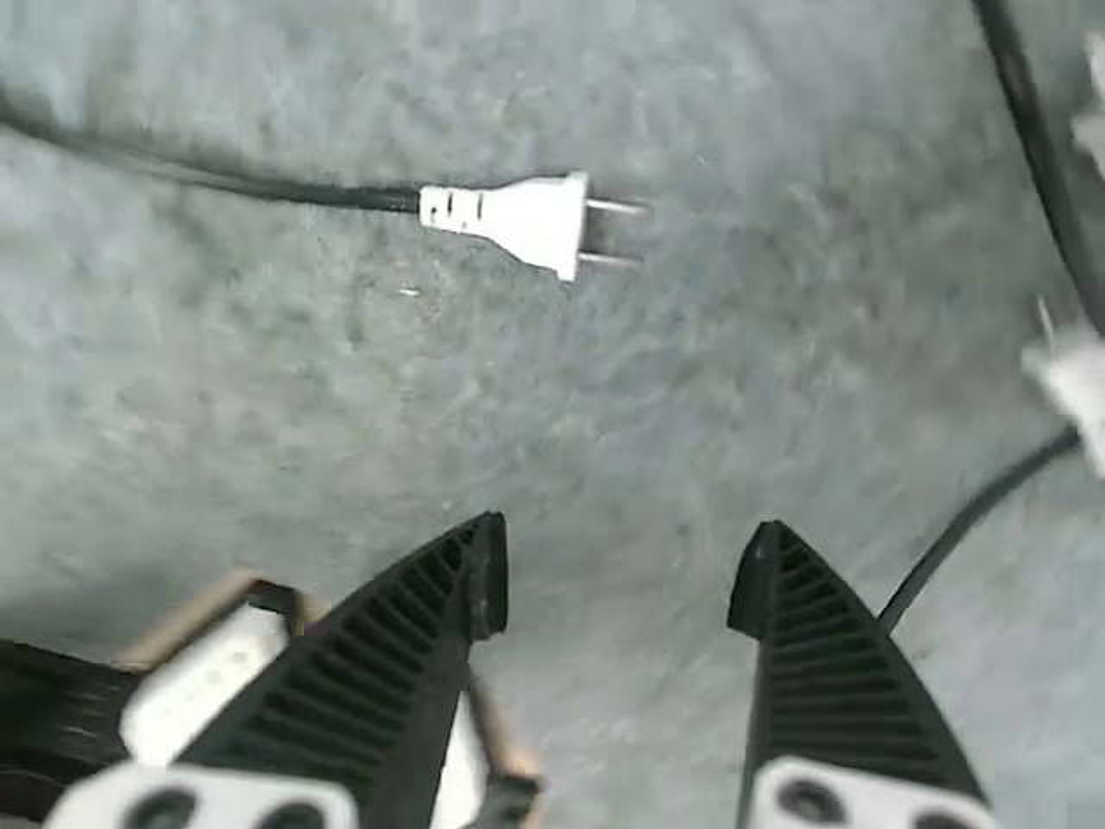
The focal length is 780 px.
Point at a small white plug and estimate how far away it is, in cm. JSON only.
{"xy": [536, 216], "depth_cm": 18.6}
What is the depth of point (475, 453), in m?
0.212
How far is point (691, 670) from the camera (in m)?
0.243
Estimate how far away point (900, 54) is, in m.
0.174
